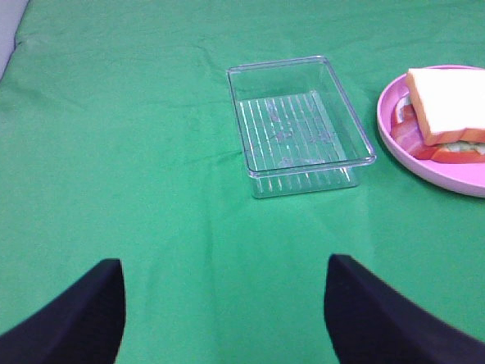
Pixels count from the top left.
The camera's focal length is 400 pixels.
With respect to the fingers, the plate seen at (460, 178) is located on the right.
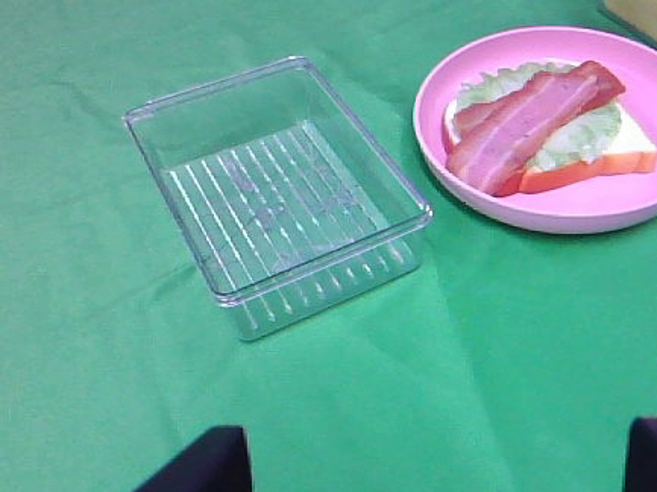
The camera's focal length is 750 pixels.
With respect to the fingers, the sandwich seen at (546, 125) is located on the right.
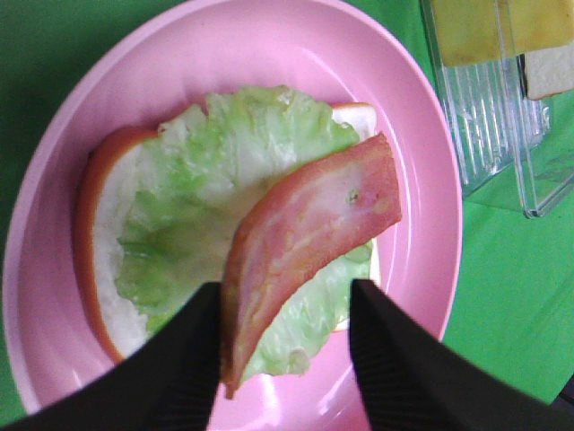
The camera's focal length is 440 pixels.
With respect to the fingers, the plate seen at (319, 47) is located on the right.
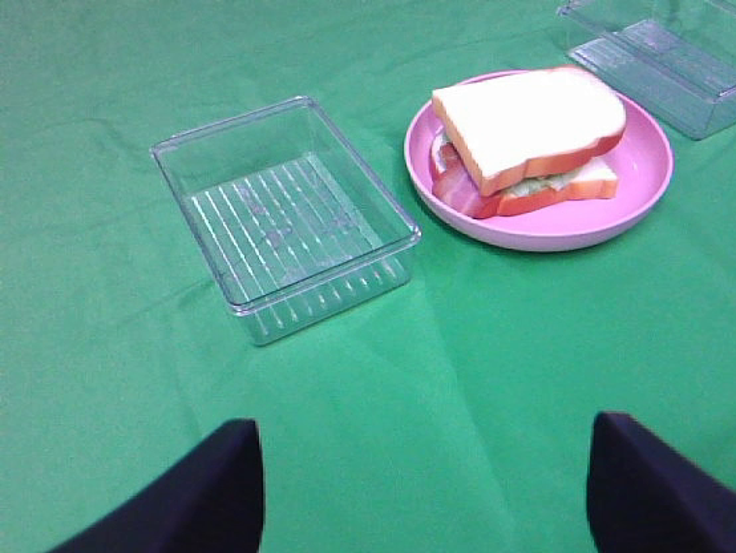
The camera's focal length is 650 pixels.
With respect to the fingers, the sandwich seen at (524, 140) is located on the right.
